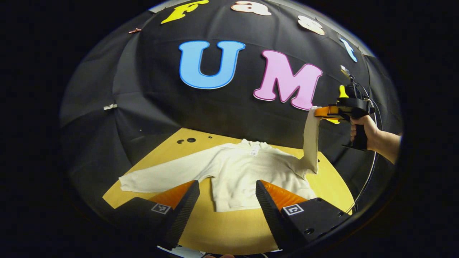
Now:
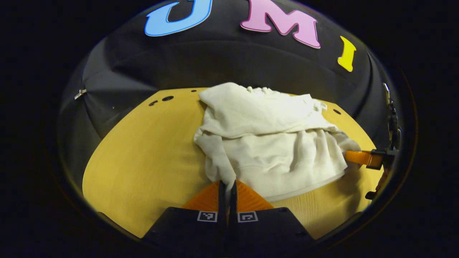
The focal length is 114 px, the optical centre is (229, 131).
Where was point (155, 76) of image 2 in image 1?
[182, 117]
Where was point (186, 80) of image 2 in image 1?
[206, 127]
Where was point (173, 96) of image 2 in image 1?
[195, 139]
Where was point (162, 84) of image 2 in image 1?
[186, 124]
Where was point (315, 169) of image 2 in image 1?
hidden
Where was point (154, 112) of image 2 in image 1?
[183, 150]
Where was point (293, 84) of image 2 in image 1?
[283, 138]
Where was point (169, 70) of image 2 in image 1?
[194, 116]
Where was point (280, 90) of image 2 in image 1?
[273, 143]
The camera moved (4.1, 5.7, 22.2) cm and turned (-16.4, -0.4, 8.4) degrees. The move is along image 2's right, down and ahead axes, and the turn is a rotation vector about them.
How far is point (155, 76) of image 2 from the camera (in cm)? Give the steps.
In image 1: (182, 117)
Lens distortion: too large to triangulate
Estimated depth ≈ 41.4 cm
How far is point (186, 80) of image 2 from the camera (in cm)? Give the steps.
In image 1: (206, 127)
Lens distortion: too large to triangulate
Estimated depth ≈ 46.5 cm
